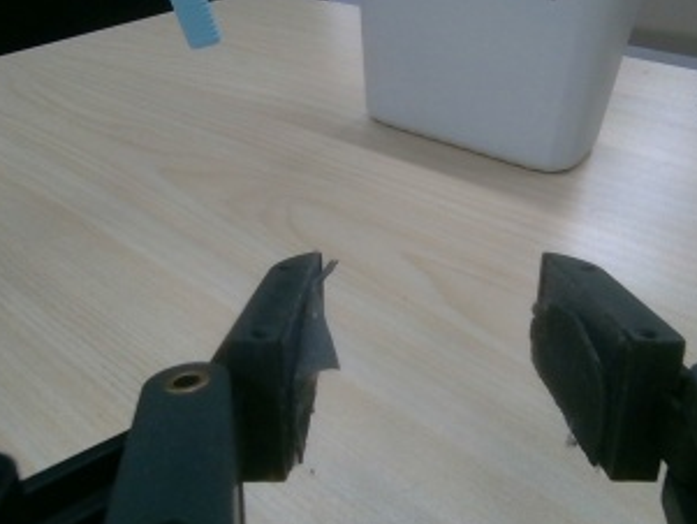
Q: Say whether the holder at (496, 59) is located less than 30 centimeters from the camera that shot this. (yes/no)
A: Yes
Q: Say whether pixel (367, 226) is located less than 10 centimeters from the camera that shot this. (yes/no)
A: No
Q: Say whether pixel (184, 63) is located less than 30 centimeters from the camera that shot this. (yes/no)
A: No
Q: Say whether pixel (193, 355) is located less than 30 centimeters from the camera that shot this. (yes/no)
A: Yes
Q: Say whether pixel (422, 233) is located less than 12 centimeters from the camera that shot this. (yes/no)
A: No
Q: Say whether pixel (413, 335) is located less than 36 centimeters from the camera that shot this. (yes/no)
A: Yes
